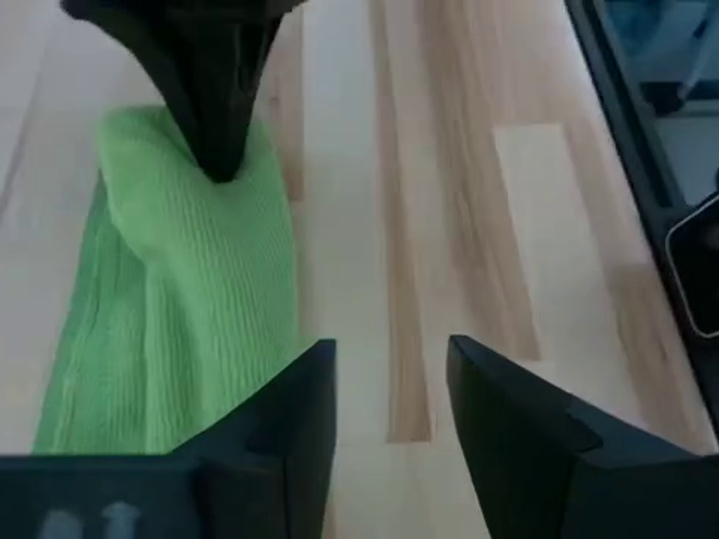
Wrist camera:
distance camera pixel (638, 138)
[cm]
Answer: 23.1 cm or so.
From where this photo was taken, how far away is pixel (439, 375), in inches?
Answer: Roughly 7.1 in from the viewpoint.
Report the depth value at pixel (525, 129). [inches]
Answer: 9.2 in.
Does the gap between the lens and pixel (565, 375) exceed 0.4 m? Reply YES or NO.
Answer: NO
